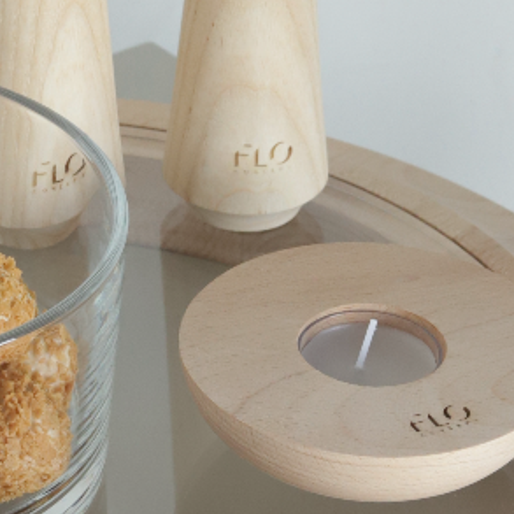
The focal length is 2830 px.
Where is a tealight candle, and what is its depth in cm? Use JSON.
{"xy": [371, 348], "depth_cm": 79.9}
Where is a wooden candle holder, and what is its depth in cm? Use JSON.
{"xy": [371, 420], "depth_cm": 75.4}
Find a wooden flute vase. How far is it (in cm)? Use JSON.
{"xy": [37, 46], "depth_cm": 86.5}
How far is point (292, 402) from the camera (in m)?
0.760
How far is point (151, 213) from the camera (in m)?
0.938
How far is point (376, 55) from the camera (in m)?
1.137
